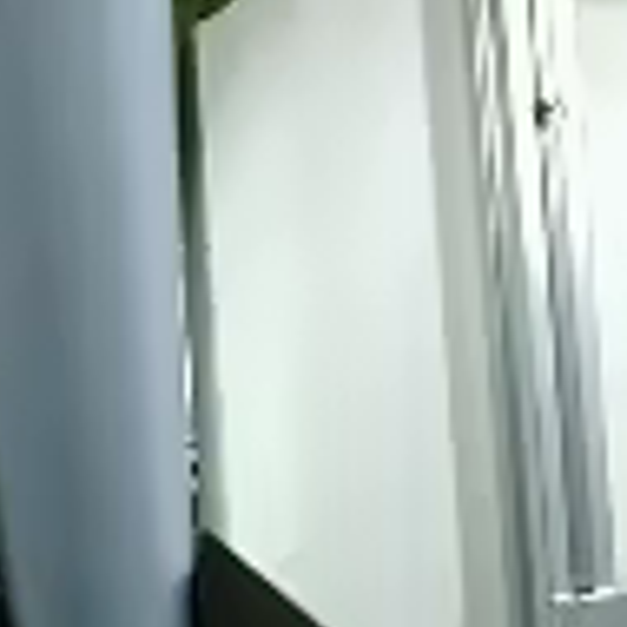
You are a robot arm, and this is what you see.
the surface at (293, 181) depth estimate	0.380 meters
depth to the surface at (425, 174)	0.394 meters
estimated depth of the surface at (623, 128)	0.416 meters
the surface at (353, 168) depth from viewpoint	0.387 meters
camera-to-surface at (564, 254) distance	0.401 meters
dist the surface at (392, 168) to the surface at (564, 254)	0.048 meters
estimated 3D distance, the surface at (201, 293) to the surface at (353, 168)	0.050 meters
